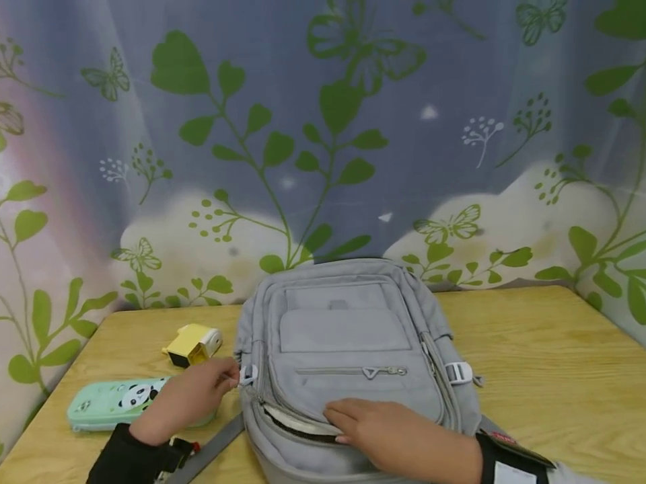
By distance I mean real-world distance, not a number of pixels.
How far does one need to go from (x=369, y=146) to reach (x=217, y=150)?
9.52 inches

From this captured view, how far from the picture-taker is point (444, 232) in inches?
25.71

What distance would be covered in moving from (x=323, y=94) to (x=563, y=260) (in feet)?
1.970

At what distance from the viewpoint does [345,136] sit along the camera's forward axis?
21.56 inches

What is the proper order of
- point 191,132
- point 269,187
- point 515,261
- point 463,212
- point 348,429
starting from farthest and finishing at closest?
point 515,261, point 463,212, point 269,187, point 191,132, point 348,429

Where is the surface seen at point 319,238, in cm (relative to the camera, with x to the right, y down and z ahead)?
(-0.9, -0.8, 66.9)

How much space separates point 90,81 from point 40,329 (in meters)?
0.469

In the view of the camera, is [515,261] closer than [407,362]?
No

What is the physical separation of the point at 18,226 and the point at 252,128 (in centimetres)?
43.4

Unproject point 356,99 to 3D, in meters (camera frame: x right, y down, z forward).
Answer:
(0.049, -0.237, 0.513)

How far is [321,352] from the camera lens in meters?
0.523

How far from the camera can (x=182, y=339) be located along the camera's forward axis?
0.587 m

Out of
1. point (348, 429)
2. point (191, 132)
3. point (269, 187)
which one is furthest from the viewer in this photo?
point (269, 187)

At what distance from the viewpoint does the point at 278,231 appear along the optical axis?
0.631 metres

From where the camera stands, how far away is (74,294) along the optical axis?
24.48 inches

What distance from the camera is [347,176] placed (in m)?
0.589

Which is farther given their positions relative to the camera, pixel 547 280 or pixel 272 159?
pixel 547 280

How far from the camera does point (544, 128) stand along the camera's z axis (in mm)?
557

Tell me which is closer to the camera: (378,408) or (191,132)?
(378,408)

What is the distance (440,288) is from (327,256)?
26.0cm

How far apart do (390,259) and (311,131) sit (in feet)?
1.084

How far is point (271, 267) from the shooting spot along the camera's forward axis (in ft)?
2.257

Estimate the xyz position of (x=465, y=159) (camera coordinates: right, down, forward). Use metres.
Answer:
(0.225, -0.146, 0.563)
